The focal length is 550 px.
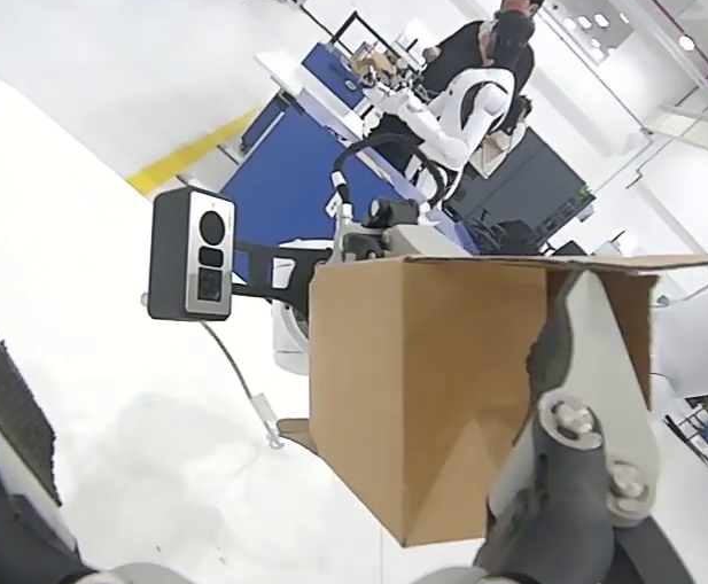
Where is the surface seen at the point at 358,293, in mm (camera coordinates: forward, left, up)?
(189, -1, 0)

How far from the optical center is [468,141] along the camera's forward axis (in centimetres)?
242.4

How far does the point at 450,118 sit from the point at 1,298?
2.265 meters

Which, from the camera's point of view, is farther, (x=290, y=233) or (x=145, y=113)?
(x=145, y=113)

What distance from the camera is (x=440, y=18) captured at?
6665 mm

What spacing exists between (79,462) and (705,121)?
25.644ft

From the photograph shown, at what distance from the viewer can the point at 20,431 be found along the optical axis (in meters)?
0.084

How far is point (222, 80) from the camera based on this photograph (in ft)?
12.648

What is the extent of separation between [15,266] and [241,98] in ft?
12.400

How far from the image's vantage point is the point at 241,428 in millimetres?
521

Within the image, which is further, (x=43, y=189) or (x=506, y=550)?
(x=43, y=189)

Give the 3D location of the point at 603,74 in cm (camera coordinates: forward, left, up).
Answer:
(666.9, -298.5, 261.5)

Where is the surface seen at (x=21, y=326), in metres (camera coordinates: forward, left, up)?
(0.405, 0.260, -0.028)

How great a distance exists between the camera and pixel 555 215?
15.132 feet

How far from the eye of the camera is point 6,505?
6.9 cm

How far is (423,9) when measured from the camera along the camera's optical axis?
6649mm

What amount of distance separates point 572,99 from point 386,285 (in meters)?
7.391

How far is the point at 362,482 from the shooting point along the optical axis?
191mm

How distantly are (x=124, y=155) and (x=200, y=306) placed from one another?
7.005ft

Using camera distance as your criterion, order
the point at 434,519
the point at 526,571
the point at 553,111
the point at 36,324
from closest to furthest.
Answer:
the point at 526,571 < the point at 434,519 < the point at 36,324 < the point at 553,111

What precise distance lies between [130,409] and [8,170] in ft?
0.927

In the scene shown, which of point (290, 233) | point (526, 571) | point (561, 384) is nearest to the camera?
point (526, 571)

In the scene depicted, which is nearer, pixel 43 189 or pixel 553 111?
pixel 43 189
